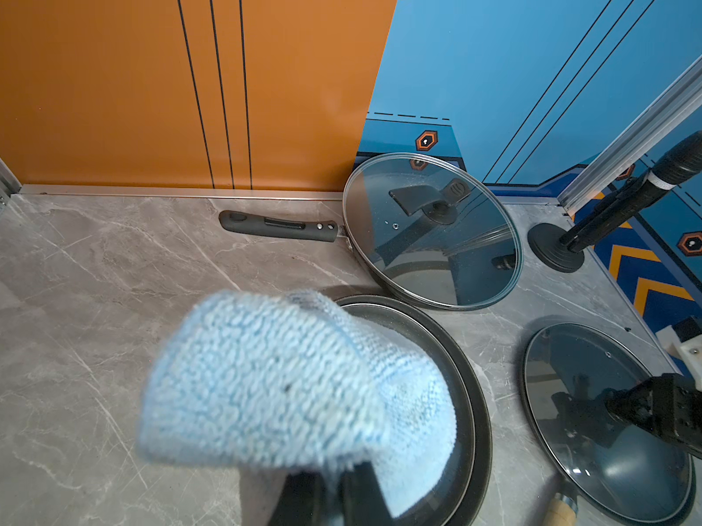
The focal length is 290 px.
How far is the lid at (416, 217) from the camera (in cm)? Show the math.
Real span ≈ 31.0 cm
Endpoints: (358, 166), (504, 295)
Apparent span = √((504 - 358)² + (295 - 166)²) = 195 px
Depth = focal length · real span / apparent span = 290 · 31.0 / 195 = 46.1 cm
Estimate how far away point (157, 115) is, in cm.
46.1
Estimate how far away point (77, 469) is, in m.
0.32
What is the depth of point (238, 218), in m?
0.38
